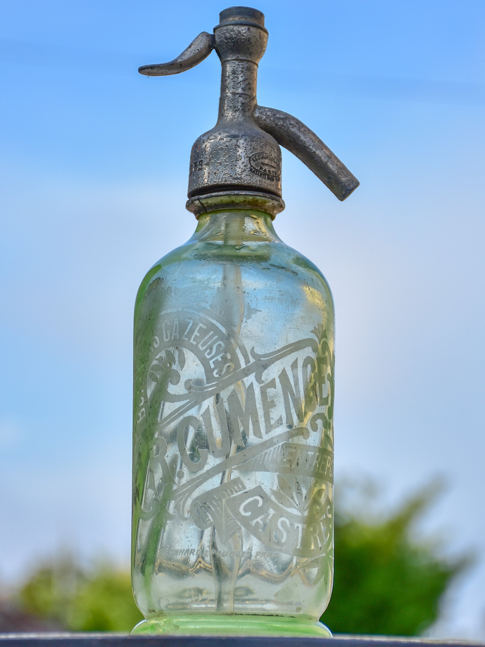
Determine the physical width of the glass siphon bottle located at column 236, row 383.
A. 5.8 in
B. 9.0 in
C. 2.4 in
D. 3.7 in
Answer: D
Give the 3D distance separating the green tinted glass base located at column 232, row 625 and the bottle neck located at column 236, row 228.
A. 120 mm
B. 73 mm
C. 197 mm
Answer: C
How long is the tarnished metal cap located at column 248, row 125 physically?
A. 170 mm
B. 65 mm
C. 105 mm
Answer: C
